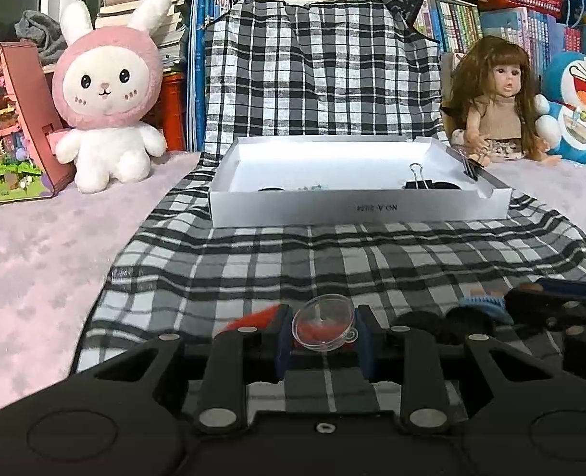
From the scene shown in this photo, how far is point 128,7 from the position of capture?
1.608ft

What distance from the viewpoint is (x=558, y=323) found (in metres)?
0.12

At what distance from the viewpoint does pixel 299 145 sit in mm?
518

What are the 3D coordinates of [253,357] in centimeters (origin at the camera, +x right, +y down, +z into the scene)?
(-1.1, 3.3, 9.5)

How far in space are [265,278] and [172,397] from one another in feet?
0.59

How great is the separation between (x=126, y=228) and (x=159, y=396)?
0.31m

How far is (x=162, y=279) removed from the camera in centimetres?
24.5

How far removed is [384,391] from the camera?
166mm

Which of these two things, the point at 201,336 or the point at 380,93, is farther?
the point at 380,93

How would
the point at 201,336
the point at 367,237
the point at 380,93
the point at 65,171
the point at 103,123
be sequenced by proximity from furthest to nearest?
the point at 380,93 → the point at 65,171 → the point at 103,123 → the point at 367,237 → the point at 201,336

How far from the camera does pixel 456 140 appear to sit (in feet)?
1.83

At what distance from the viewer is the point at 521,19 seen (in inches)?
21.07

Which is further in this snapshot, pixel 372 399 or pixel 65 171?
pixel 65 171

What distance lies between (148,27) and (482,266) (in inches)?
20.72

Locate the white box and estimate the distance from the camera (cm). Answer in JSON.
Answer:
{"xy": [355, 208], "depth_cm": 32.1}

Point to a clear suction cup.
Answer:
(323,323)

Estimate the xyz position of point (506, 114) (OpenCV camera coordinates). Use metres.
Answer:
(0.372, -0.217, 0.523)

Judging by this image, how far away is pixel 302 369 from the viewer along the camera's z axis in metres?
0.18

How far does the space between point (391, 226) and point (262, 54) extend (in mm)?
375
